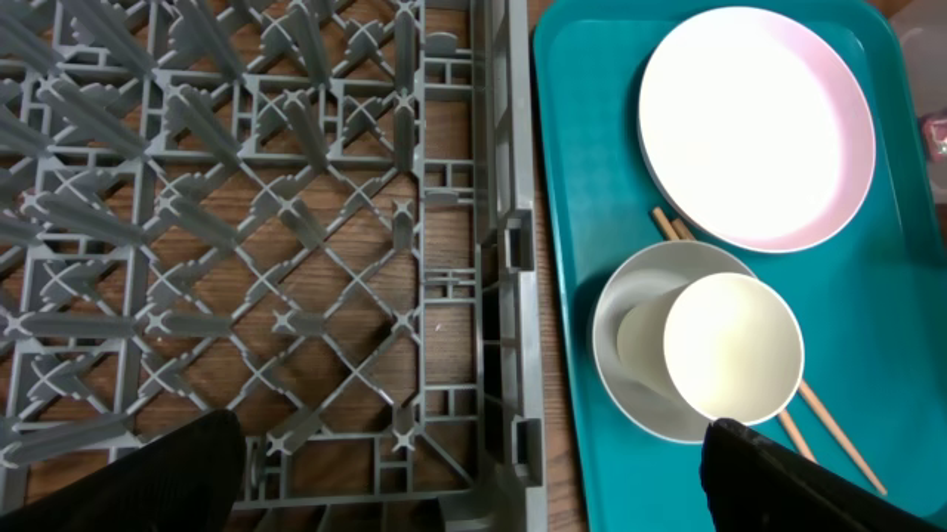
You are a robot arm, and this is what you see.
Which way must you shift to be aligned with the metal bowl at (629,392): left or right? For the metal bowl at (629,392), it's right.
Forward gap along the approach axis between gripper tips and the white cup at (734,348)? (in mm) 135 mm along the approach axis.
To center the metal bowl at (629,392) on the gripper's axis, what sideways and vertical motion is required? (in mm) To center the metal bowl at (629,392) on the tool axis, the gripper moves 102 mm right and 140 mm down.
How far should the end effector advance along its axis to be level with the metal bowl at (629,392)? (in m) Around 0.176 m to go.
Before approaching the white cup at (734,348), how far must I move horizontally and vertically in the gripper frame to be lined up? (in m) The in-plane displacement from the gripper axis to the white cup at (734,348) amounts to 0.136 m right and 0.075 m down.
